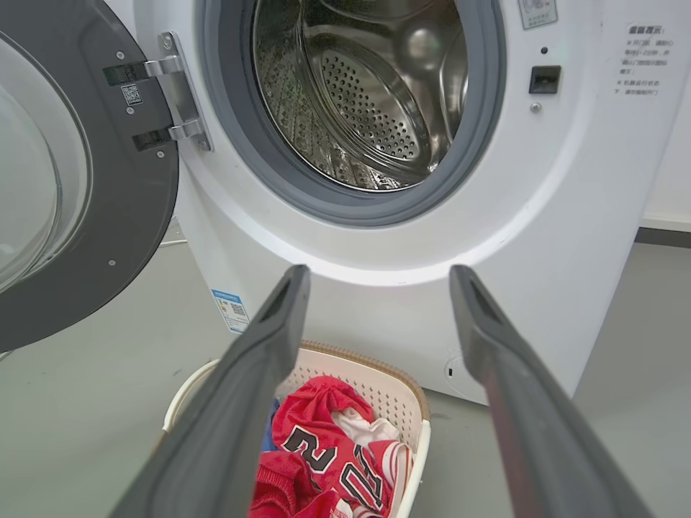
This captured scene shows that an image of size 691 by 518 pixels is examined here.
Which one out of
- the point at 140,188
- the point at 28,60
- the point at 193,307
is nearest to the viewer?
the point at 28,60

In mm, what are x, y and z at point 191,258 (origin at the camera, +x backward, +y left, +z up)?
(-1090, 459, 3)

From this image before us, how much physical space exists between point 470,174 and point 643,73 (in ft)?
0.520

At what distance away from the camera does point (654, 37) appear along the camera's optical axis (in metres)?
0.220

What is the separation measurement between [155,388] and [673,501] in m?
0.840

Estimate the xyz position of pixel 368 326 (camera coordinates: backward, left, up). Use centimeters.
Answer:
(-53.7, -3.3, -10.2)

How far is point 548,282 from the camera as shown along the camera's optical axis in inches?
14.32

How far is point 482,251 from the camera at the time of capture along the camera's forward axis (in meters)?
0.385

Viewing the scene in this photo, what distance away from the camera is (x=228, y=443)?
6.5 cm

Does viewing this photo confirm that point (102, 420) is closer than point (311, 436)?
No

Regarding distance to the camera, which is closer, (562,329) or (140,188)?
(562,329)

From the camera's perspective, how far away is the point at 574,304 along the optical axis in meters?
0.366

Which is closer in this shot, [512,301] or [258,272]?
[512,301]

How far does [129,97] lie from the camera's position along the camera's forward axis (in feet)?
1.352

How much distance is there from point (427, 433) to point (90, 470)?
553mm

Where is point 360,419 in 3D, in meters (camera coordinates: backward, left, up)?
(-0.521, -0.022, -0.233)

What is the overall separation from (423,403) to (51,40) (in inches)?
21.59

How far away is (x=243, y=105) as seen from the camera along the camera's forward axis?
464mm

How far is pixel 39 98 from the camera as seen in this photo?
0.362 m

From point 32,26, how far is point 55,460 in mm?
642

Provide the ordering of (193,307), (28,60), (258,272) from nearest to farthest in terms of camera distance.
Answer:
(28,60) → (258,272) → (193,307)

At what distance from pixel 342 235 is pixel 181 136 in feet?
0.790

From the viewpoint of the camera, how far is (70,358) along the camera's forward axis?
807 millimetres
